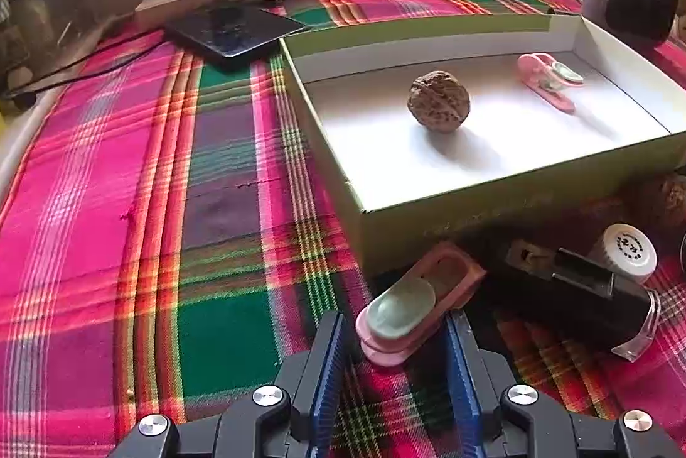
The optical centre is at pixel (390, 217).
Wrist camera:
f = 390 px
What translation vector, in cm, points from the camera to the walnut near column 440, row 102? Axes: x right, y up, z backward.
(2.3, 5.9, -18.2)
